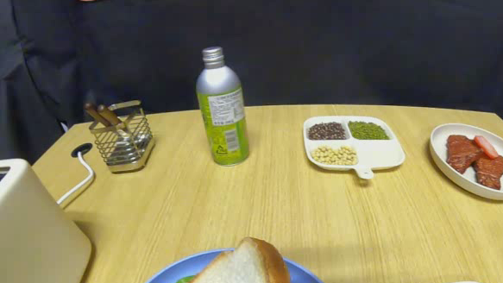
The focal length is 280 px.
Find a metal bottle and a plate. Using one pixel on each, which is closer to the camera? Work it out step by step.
Metal bottle: pixel (217, 82), depth ≈ 35.5 cm
Plate: pixel (379, 153), depth ≈ 43.1 cm
Compare the depths: 35.5 < 43.1
Answer: metal bottle
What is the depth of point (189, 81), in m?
0.66
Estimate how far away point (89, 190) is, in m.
0.41
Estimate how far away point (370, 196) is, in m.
0.37
